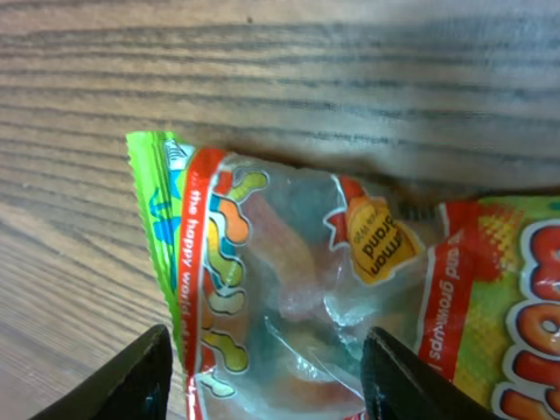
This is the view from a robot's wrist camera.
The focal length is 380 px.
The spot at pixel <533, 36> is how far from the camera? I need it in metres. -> Close to 0.095 metres.
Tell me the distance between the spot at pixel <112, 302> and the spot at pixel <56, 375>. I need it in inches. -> approx 2.7 inches
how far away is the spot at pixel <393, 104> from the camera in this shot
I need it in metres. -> 0.109 metres, roughly.
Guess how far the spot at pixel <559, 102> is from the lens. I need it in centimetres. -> That's 9.7 centimetres.
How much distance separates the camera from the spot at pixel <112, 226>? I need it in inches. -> Estimated at 6.1 inches.
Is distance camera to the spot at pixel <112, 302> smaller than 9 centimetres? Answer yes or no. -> No
